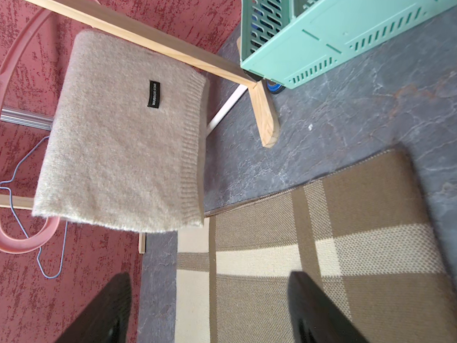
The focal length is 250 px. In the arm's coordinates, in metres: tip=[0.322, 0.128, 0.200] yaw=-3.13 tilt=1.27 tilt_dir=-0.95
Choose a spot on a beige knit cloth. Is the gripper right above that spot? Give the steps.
Beige knit cloth: pixel (120, 177)
Going straight down, the gripper lands at: (430, 282)
Gap right in the picture: about -0.298 m
Gap up in the picture: about 0.128 m
Picture right, in the arm's axes = (cos(yaw), sin(yaw)) = (cos(-3.13), sin(-3.13)) = (-1.000, -0.012)
Picture up, in the arm's axes = (-sin(yaw), cos(yaw)) = (0.012, -1.000)
Move = gap right * picture right + gap up * picture up = -0.298 * (-1.000, -0.012) + 0.128 * (0.012, -1.000) = (0.300, -0.124) m
Target = tip + move = (0.322, 0.128) + (0.300, -0.124) = (0.622, 0.004) m
Distance to move = sqrt(0.300^2 + (-0.124)^2) = 0.325 m
Lined up (within 0.02 m)? 0.325 >= 0.02, so no
